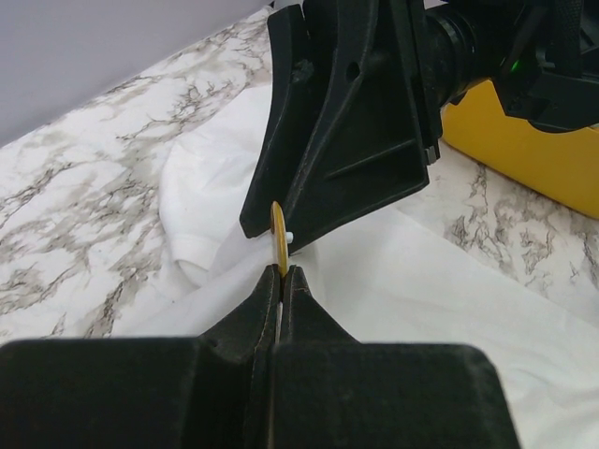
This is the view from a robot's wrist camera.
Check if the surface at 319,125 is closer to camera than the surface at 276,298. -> no
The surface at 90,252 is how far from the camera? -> approximately 14.0 in
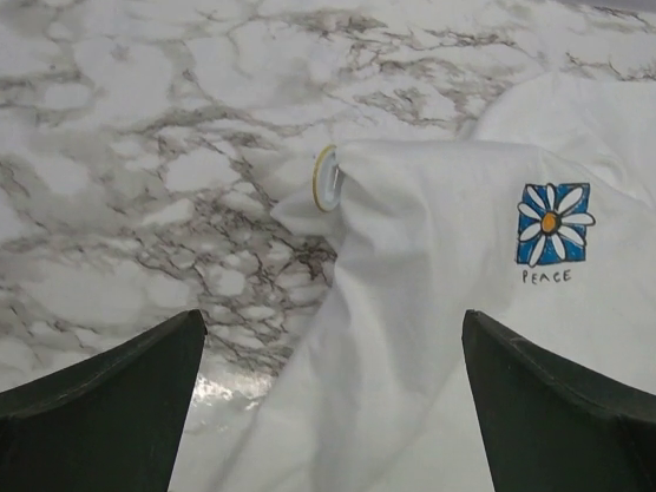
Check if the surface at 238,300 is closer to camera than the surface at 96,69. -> yes
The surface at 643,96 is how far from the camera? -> approximately 19.5 in
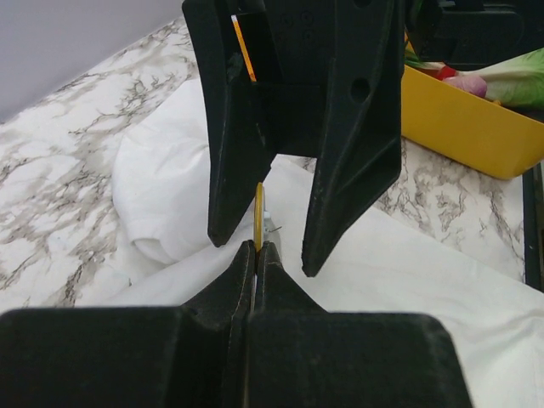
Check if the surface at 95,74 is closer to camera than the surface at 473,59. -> no
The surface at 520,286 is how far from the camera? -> approximately 16.4 in
